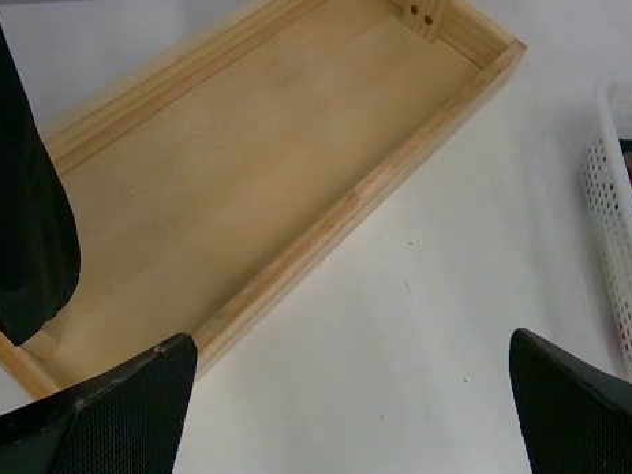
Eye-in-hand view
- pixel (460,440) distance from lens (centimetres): 42
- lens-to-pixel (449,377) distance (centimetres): 45
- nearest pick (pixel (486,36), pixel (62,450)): pixel (62,450)
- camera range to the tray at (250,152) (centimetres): 53
